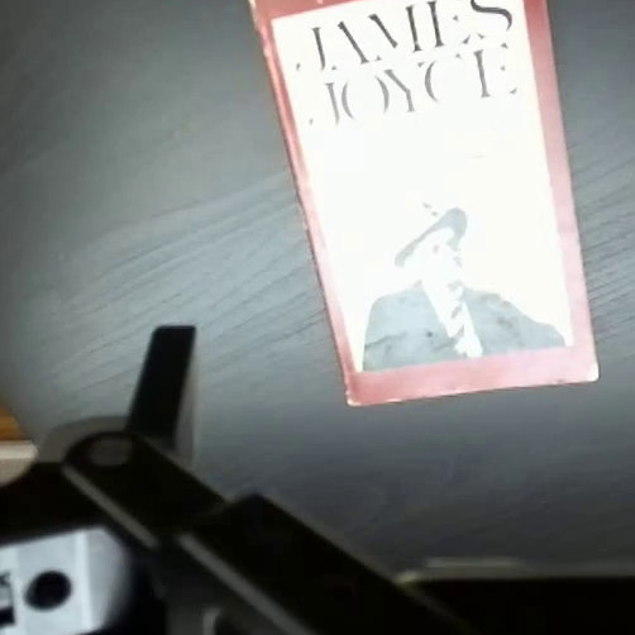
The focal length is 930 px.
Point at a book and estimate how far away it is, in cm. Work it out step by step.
Location: (426, 175)
Edges: (296, 190), (566, 151)
Size in pixels = sqrt((566 - 296)^2 + (190 - 151)^2) = 273 px
Actual size: about 11.0 cm
Depth = focal length * actual size / size in pixels = 930 * 11.0 / 273 = 37.5 cm
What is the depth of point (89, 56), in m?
0.381
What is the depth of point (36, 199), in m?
0.410
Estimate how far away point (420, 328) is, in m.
0.410
